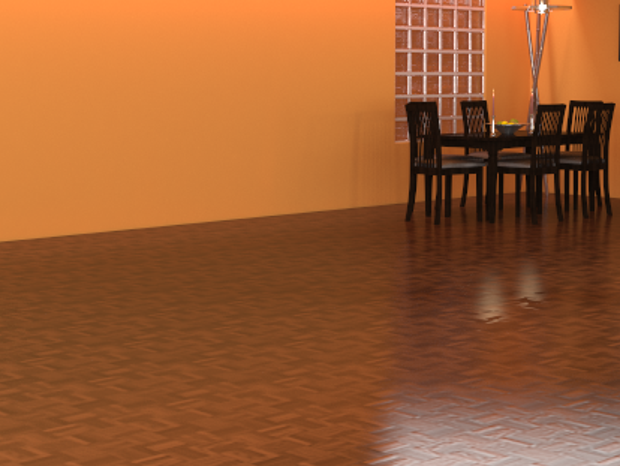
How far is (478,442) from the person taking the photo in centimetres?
358

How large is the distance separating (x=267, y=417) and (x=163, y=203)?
16.5 feet

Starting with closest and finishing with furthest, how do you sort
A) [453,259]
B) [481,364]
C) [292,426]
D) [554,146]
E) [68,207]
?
[292,426]
[481,364]
[453,259]
[68,207]
[554,146]

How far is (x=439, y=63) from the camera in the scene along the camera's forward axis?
10.5 metres

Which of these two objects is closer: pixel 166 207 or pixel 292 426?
pixel 292 426

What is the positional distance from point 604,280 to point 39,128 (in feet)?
11.8

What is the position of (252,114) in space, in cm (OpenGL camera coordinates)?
(-40, 82, -920)

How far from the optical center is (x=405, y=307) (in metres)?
5.66

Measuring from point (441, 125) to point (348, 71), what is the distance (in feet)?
3.73

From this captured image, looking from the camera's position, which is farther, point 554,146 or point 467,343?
point 554,146

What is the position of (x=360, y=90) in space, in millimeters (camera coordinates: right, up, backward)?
(377, 1065, -9897)

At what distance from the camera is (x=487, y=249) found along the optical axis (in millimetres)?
7549

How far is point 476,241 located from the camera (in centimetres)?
789

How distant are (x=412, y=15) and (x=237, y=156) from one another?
2.05 metres

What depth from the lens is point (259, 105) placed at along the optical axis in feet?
30.3

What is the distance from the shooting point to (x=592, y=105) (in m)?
9.10

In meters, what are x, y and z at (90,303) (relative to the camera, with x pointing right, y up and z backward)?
(-0.95, -0.30, -5.81)

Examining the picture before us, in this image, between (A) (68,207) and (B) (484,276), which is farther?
(A) (68,207)

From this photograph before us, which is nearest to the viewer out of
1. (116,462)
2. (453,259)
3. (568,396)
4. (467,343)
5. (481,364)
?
(116,462)

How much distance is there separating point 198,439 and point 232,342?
1.32m

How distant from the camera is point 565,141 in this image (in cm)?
937

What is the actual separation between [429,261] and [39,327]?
8.16 feet

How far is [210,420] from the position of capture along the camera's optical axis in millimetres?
3838
